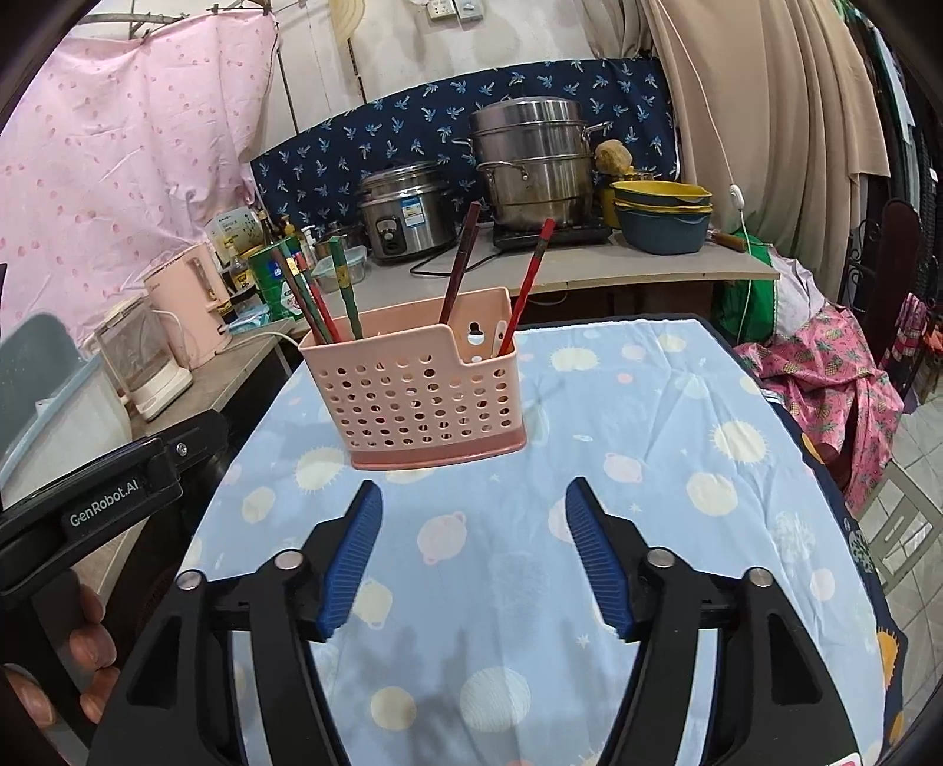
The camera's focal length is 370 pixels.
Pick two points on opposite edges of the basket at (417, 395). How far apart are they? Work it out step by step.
Actual size ≈ 15.9 cm
Edges: (401, 304), (429, 466)
Size in the image = √((429 - 401)² + (466 - 304)²) = 164 px
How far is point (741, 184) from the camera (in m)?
0.766
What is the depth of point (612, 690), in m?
0.164
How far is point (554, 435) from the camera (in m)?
0.358
